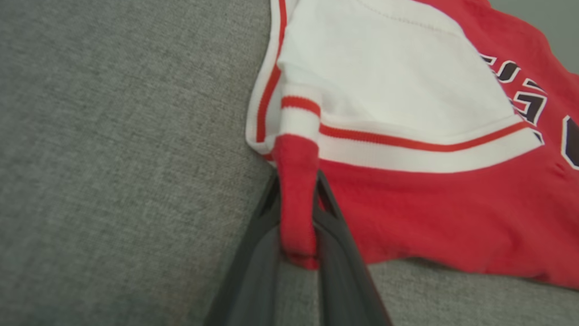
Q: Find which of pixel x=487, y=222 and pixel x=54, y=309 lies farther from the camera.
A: Pixel x=487, y=222.
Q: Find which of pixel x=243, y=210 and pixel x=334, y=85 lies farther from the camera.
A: Pixel x=334, y=85.
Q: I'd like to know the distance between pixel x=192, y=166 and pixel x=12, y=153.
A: 47 mm.
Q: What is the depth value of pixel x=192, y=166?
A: 87 mm.
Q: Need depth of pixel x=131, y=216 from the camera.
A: 76 mm.
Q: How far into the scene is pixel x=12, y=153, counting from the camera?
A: 71 mm.
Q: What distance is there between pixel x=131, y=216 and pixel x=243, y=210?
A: 32 mm.
